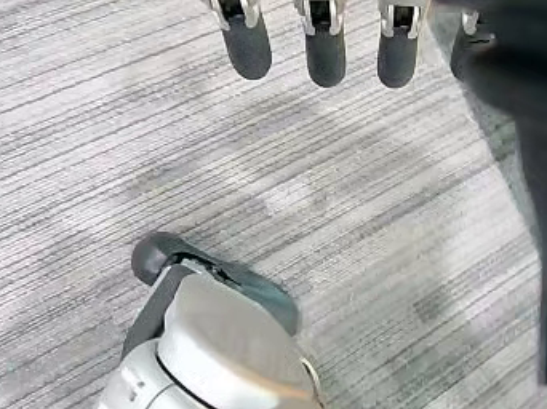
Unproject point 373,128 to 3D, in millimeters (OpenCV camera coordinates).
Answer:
(120, -91, 570)

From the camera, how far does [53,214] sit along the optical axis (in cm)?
55.1

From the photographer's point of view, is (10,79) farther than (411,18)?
Yes

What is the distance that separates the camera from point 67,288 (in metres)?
0.55

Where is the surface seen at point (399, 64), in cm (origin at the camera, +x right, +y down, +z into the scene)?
(4.7, -5.3, 17.6)

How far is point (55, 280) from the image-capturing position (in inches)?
21.62

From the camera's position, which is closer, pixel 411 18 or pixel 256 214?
pixel 411 18

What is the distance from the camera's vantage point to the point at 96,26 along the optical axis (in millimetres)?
553

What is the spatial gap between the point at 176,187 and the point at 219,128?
0.08 m

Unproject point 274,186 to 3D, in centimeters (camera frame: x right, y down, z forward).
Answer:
(0.2, -2.1, 55.8)

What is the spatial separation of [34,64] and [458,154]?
1.574 ft

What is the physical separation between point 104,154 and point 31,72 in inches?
4.32

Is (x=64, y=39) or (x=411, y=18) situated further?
(x=64, y=39)

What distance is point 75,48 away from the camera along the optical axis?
0.55 m

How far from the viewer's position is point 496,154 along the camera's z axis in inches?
22.86

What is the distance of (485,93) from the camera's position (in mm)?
57

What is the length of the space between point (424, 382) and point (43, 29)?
22.29 inches

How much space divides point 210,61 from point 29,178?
21.5 cm

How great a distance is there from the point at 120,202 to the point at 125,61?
0.15 metres

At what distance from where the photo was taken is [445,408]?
0.56 metres

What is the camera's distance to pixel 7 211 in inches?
21.63
